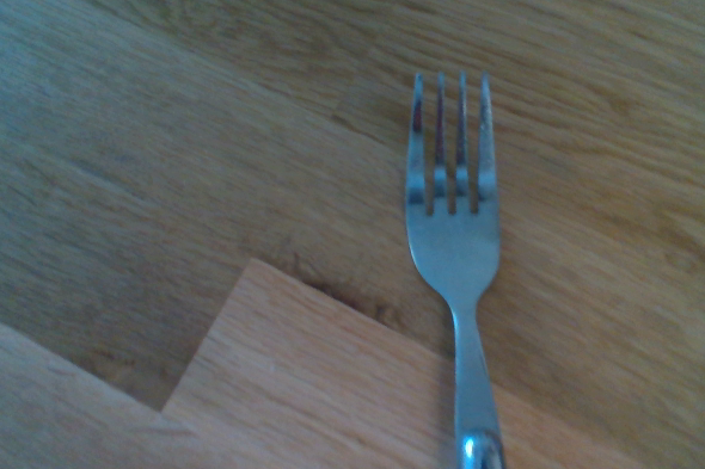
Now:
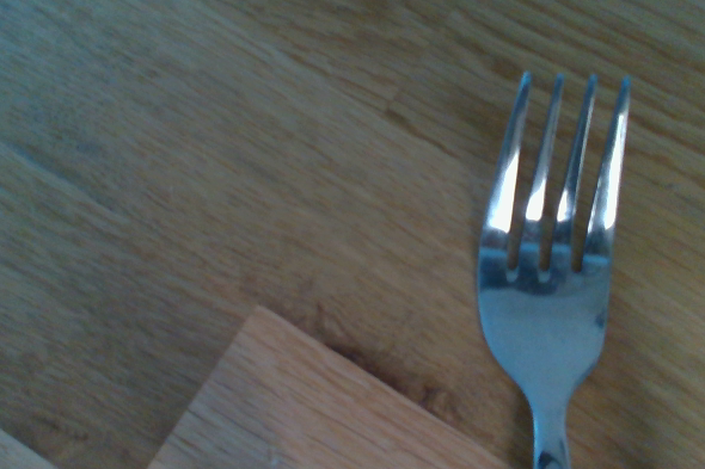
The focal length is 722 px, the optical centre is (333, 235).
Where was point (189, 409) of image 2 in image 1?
[207, 336]
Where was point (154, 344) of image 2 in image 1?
[179, 291]
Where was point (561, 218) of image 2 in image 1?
[458, 178]
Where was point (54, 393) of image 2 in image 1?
[108, 331]
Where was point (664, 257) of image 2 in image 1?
[537, 200]
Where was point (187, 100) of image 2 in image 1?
[191, 121]
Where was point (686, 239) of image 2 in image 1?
[551, 186]
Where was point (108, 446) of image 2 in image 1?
[149, 366]
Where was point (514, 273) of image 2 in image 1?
[431, 218]
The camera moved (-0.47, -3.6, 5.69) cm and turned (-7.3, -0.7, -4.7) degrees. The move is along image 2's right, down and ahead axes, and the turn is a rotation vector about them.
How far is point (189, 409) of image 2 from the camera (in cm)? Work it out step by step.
Match in image 1: (207, 336)
Lens distortion: small
With the camera's turn undone = (207, 336) rotated by (7.3, 0.7, 4.7) degrees = (213, 233)
Parallax in y = 233 − 409 = -176 px
Pixels from centre = 233 − 235 = -2 px
Depth = (focal length × move down − pixels from centre × move ahead) ÷ parallax = (722 × (-3.6) − (-2) × 5.69) ÷ (-176) = (-2599.2 − (-11.38)) ÷ (-176) = -2587.82 ÷ (-176) = 14.7 cm
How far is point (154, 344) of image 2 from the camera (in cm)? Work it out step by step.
Match in image 1: (179, 291)
Lens distortion: small
With the camera's turn undone = (179, 291) rotated by (7.3, 0.7, 4.7) degrees = (188, 187)
Parallax in y = 187 − 344 = -157 px
Pixels from centre = 187 − 235 = -48 px
Depth = (focal length × move down − pixels from centre × move ahead) ÷ parallax = (722 × (-3.6) − (-48) × 5.69) ÷ (-157) = (-2599.2 − (-273.12)) ÷ (-157) = -2326.08 ÷ (-157) = 14.8 cm
